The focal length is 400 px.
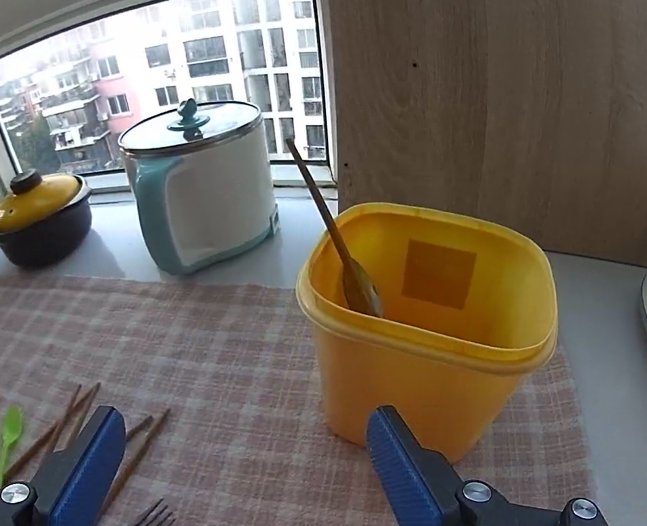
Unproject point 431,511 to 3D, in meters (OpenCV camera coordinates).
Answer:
(0.024, 0.049, 0.069)

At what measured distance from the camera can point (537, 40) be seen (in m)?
0.358

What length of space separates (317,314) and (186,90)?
50.8cm

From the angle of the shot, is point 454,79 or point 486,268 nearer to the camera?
point 486,268

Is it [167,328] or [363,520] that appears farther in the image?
[167,328]

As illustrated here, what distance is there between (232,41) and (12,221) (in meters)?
0.398

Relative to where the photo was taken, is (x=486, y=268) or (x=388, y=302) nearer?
(x=486, y=268)

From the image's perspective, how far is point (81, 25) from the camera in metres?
0.470

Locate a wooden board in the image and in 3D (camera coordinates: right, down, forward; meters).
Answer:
[516,86], at (0.226, -0.201, 0.390)

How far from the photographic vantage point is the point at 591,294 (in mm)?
412

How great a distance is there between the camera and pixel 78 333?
36.3 cm

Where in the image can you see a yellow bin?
(431, 327)

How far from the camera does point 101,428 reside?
0.086 m

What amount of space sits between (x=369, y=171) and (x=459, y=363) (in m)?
0.330

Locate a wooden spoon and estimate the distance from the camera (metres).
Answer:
(335, 235), 0.251 metres

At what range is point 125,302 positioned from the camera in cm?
40.3

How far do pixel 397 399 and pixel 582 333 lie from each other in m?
0.281

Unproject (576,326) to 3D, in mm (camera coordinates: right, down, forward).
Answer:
(279, 59, 372)

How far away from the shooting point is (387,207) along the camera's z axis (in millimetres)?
271

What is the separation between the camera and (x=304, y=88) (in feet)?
1.801
